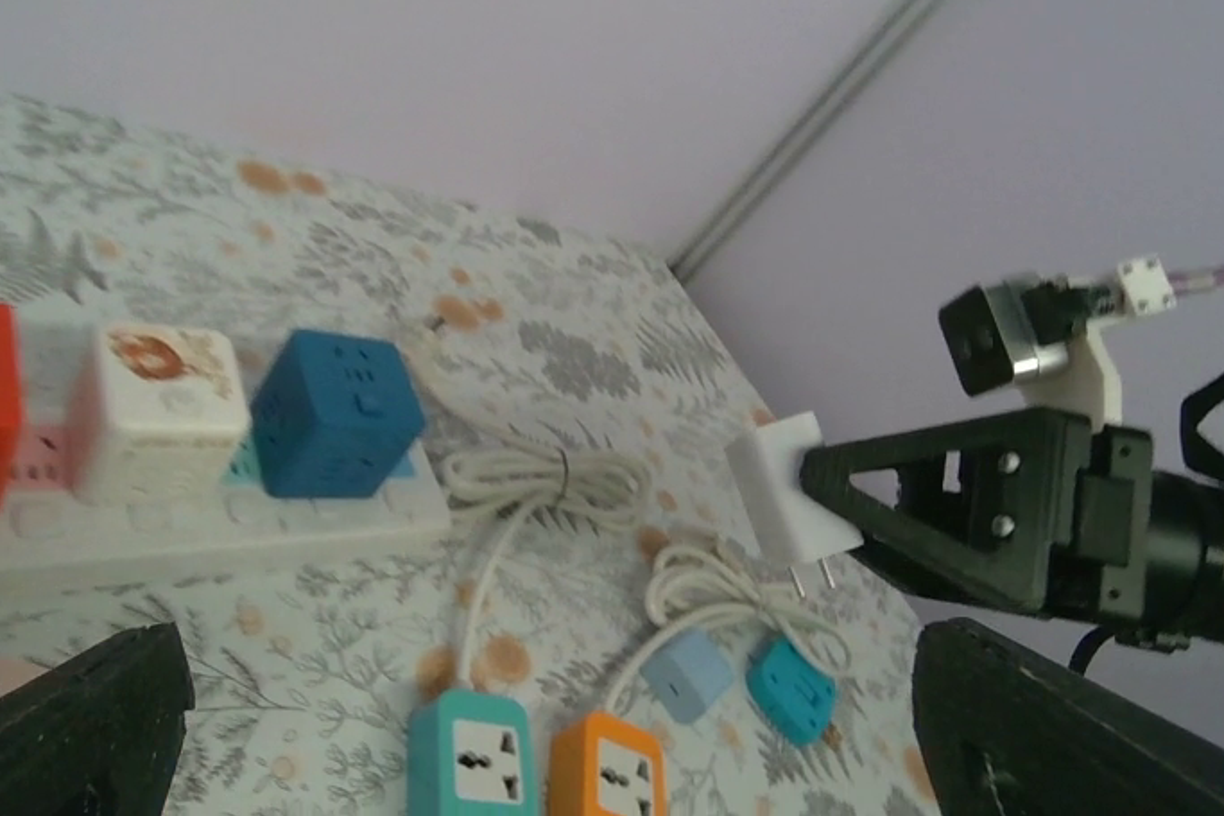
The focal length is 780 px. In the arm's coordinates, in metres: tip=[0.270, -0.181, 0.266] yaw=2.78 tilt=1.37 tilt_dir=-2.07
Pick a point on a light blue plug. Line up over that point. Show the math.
Light blue plug: pixel (690, 675)
Spot straight below the gripper: below the picture
Gap right in the picture ≈ 0.252 m
Gap up in the picture ≈ 0.196 m
Picture right, in the arm's axes = (cos(yaw), sin(yaw)) = (cos(2.78), sin(2.78)) = (-0.935, 0.354)
Picture up, in the arm's axes = (-sin(yaw), cos(yaw)) = (-0.354, -0.935)
Move = gap right * picture right + gap up * picture up = 0.252 * (-0.935, 0.354) + 0.196 * (-0.354, -0.935) = (-0.305, -0.094) m
Goal = tip + move = (0.270, -0.181) + (-0.305, -0.094) = (-0.035, -0.275) m
Distance to move = sqrt((-0.305)^2 + (-0.094)^2) = 0.319 m
Already lined up (within 0.02 m)? 0.319 >= 0.02, so no
